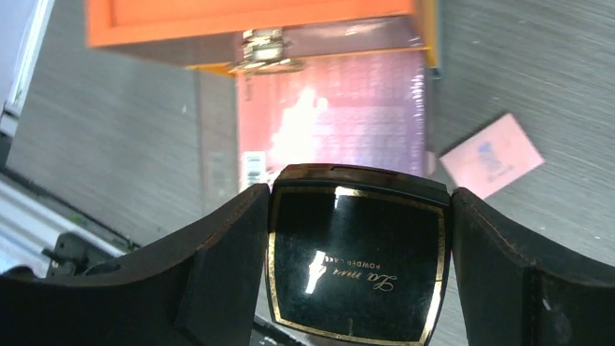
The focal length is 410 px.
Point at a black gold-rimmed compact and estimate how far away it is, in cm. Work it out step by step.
Location: (358, 241)
Edges: (348, 340), (367, 168)
Apparent size = √((367 − 348)² + (340 − 168)²) = 173 px
Physical size ≈ 6.3 cm
Distance = focal length × physical size / apparent size = 410 × 6.3 / 173 = 14.9 cm
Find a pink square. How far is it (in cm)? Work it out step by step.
Location: (496, 157)
Edges: (455, 183), (526, 137)
Apparent size = √((526 − 455)² + (183 − 137)²) = 85 px
Physical size ≈ 7.3 cm
Distance = focal length × physical size / apparent size = 410 × 7.3 / 85 = 35.2 cm
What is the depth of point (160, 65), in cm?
44.6
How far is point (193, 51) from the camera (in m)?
0.219
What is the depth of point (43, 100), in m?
0.489
